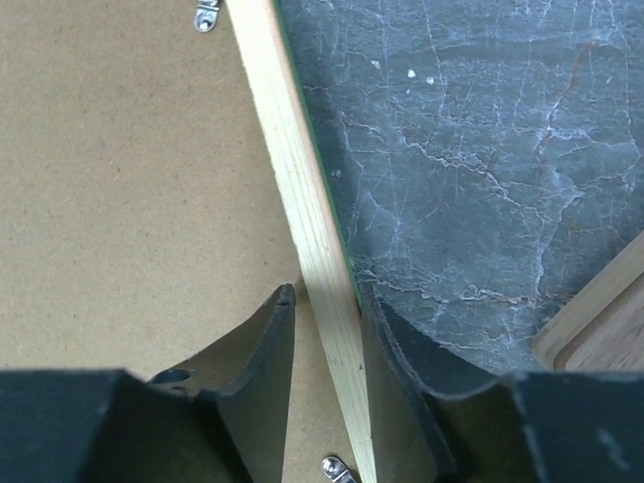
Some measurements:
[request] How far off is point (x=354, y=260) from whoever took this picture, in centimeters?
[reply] 16.5cm
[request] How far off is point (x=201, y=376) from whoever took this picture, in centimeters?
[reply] 7.3cm
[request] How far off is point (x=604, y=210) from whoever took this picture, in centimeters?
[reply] 15.1cm
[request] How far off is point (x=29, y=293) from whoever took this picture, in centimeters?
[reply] 16.5cm
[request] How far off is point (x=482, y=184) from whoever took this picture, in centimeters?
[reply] 15.7cm
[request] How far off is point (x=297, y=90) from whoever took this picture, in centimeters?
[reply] 14.7cm
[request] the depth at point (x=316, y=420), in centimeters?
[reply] 16.5cm
